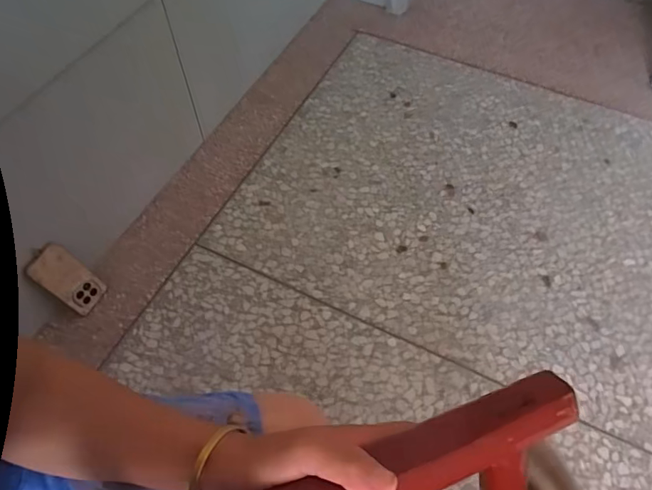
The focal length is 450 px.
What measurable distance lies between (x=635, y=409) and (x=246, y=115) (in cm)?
120.8

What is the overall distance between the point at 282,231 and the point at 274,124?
1.270ft

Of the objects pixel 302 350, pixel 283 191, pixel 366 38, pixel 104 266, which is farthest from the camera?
pixel 366 38

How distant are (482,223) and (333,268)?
15.29 inches

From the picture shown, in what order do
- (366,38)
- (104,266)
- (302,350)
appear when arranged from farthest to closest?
(366,38) > (104,266) > (302,350)

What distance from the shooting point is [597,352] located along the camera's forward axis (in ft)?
3.100

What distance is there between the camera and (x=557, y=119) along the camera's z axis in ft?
4.312

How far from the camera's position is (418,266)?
3.455ft

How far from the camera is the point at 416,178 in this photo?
3.894ft

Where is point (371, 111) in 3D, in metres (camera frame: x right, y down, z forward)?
(0.135, -0.393, 1.336)

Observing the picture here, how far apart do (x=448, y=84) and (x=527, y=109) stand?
0.246m

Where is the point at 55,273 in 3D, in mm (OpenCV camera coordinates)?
(-541, 56, 910)

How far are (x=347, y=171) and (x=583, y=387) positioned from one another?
2.411 feet

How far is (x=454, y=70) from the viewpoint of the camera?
1.446 metres

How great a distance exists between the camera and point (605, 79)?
141.6cm

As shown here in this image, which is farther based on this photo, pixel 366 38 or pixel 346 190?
pixel 366 38

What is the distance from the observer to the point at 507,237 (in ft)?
3.607

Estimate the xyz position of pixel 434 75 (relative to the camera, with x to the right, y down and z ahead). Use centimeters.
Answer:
(34.1, -53.4, 142.7)

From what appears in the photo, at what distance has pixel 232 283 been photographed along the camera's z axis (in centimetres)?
103.6

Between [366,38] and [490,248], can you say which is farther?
[366,38]

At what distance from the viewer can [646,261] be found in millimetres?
1058

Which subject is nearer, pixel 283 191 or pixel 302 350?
pixel 302 350

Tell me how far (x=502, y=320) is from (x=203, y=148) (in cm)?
90.2
